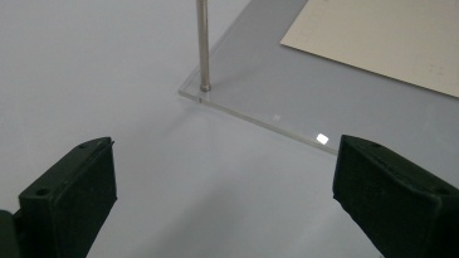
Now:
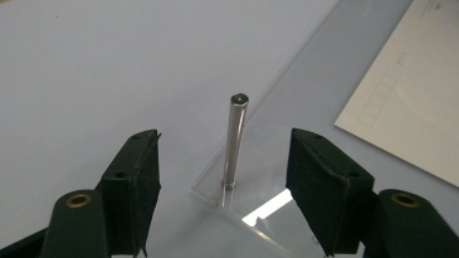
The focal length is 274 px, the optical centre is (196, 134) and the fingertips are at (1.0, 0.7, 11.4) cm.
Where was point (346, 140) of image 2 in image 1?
[289, 52]
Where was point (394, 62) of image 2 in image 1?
[321, 0]
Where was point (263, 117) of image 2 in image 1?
[227, 45]
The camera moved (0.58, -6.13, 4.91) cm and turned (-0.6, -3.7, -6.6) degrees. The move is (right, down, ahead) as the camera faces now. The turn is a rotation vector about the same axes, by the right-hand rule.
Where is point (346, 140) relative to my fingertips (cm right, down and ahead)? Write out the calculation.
Same point in image 1: (289, 52)
Lens distortion: small
With the camera's turn undone = (289, 52) rotated by (0.6, 3.7, 6.6) degrees = (319, 59)
Disparity in y = 59 - 140 = -81 px
Pixels from centre = 59 - 134 = -75 px
Depth = (focal length * move down - pixels from centre * move ahead) / disparity = (274 * (-6.13) - (-75) * 4.91) / (-81) = (-1679.62 - (-368.25)) / (-81) = -1311.37 / (-81) = 16.2 cm
Right of the camera = (x - centre x) * depth / focal length = (346 - 196) * 16.2 / 274 = 8.9 cm
Down from the camera = (y - centre y) * depth / focal length = (140 - 134) * 16.2 / 274 = 0.4 cm
From the fingertips = (right, down, depth) - fingertips = (8.9, 0.4, 16.2) - (1.0, 0.7, 11.4) = (7.9, -0.3, 4.8) cm
Would the fingertips close on that exact spot? no
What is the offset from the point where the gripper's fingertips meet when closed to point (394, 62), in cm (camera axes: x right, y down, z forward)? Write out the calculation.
Same point in image 1: (321, 0)
Lens distortion: small
With the camera's turn undone = (321, 0) rotated by (0.6, 3.7, 6.6) degrees = (359, 9)
Disparity in y = 9 - 62 = -53 px
Pixels from centre = 9 - 134 = -125 px
Depth = (focal length * move down - pixels from centre * move ahead) / disparity = (274 * (-6.13) - (-125) * 4.91) / (-53) = (-1679.62 - (-613.75)) / (-53) = -1065.87 / (-53) = 20.1 cm
Right of the camera ≈ 14.7 cm
Down from the camera ≈ -5.4 cm
From the fingertips = (right, down, depth) - fingertips = (14.7, -5.4, 20.1) - (1.0, 0.7, 11.4) = (13.7, -6.1, 8.7) cm
Would the fingertips close on that exact spot? no
